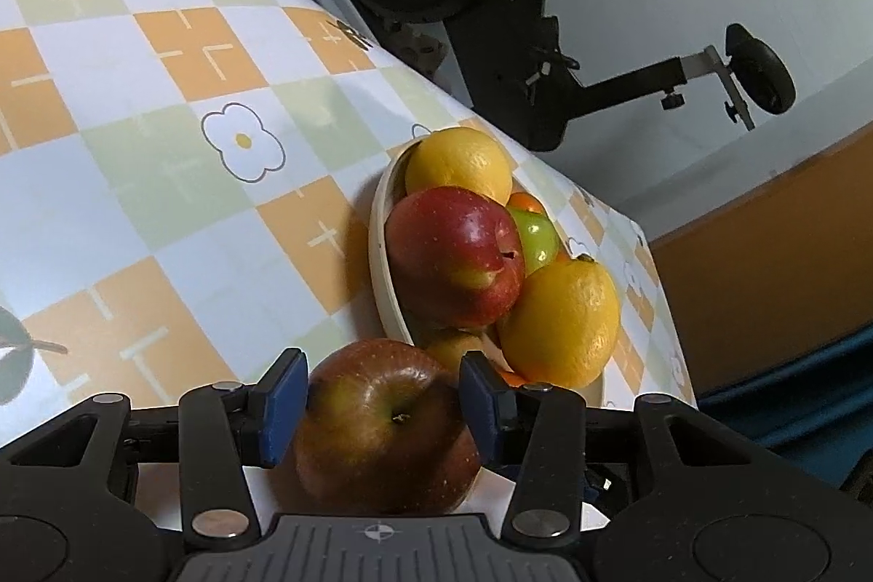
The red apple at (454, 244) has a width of 5.4 cm.
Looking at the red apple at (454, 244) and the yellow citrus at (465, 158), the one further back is the yellow citrus.
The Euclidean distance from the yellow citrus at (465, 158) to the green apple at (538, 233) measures 6.1 cm.
